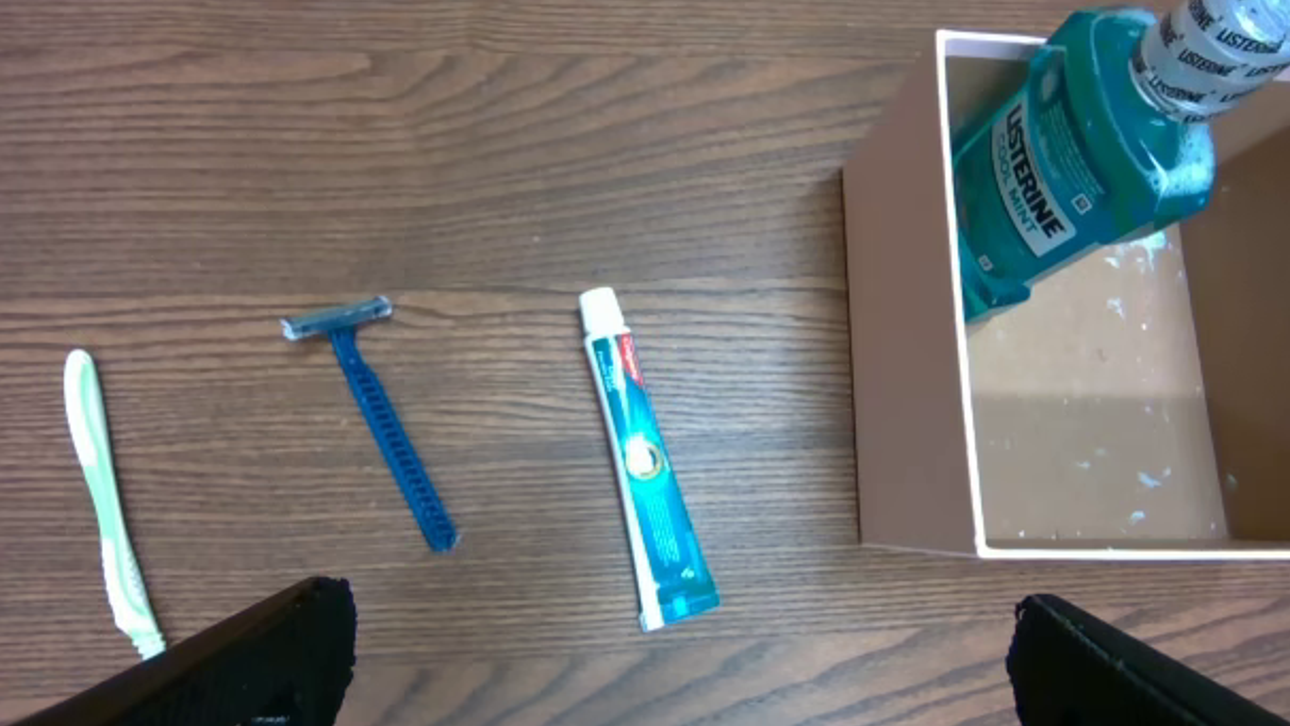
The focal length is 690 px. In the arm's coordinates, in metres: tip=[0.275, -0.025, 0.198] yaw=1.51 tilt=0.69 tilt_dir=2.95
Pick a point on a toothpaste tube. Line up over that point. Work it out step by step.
Toothpaste tube: at (680, 595)
Spot straight below the gripper: (621, 560)
Error right in the image ≈ 0.024 m
Error up in the image ≈ -0.014 m
Image right, in the arm's axes = (cos(yaw), sin(yaw)) = (cos(1.51), sin(1.51)) = (0.061, 0.998)
Image up, in the arm's axes = (-sin(yaw), cos(yaw)) = (-0.998, 0.061)
Move = error right * image right + error up * image up = 0.024 * (0.061, 0.998) + (-0.014) * (-0.998, 0.061) = (0.015, 0.023) m
Goal = tip + move = (0.275, -0.025) + (0.015, 0.023) = (0.290, -0.002) m
Length of the move = sqrt(0.015^2 + 0.023^2) = 0.027 m
Already lined up (within 0.02 m)? 0.027 >= 0.02, so no
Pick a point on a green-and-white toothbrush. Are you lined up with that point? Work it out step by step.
Green-and-white toothbrush: at (135, 620)
Spot straight below the gripper: (621, 560)
Error right in the image ≈ -0.188 m
Error up in the image ≈ -0.023 m
Image right, in the arm's axes = (cos(yaw), sin(yaw)) = (cos(1.51), sin(1.51)) = (0.061, 0.998)
Image up, in the arm's axes = (-sin(yaw), cos(yaw)) = (-0.998, 0.061)
Move = error right * image right + error up * image up = -0.188 * (0.061, 0.998) + (-0.023) * (-0.998, 0.061) = (0.011, -0.189) m
Goal = tip + move = (0.275, -0.025) + (0.011, -0.189) = (0.286, -0.214) m
Length of the move = sqrt(0.011^2 + (-0.189)^2) = 0.189 m
Lined up (within 0.02 m)? 0.189 >= 0.02, so no
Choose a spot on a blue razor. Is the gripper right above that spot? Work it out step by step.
Blue razor: at (339, 320)
Spot straight below the gripper: (621, 560)
Error right in the image ≈ -0.122 m
Error up in the image ≈ 0.098 m
Image right, in the arm's axes = (cos(yaw), sin(yaw)) = (cos(1.51), sin(1.51)) = (0.061, 0.998)
Image up, in the arm's axes = (-sin(yaw), cos(yaw)) = (-0.998, 0.061)
Move = error right * image right + error up * image up = -0.122 * (0.061, 0.998) + 0.098 * (-0.998, 0.061) = (-0.105, -0.116) m
Goal = tip + move = (0.275, -0.025) + (-0.105, -0.116) = (0.170, -0.141) m
Length of the move = sqrt((-0.105)^2 + (-0.116)^2) = 0.156 m
Lined up (within 0.02 m)? 0.156 >= 0.02, so no
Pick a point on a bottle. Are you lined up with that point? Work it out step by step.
Bottle: at (1086, 167)
Spot straight below the gripper: (621, 560)
Error right in the image ≈ 0.142 m
Error up in the image ≈ 0.128 m
Image right, in the arm's axes = (cos(yaw), sin(yaw)) = (cos(1.51), sin(1.51)) = (0.061, 0.998)
Image up, in the arm's axes = (-sin(yaw), cos(yaw)) = (-0.998, 0.061)
Move = error right * image right + error up * image up = 0.142 * (0.061, 0.998) + 0.128 * (-0.998, 0.061) = (-0.119, 0.150) m
Goal = tip + move = (0.275, -0.025) + (-0.119, 0.150) = (0.156, 0.125) m
Length of the move = sqrt((-0.119)^2 + 0.150^2) = 0.191 m
Lined up (within 0.02 m)? 0.191 >= 0.02, so no
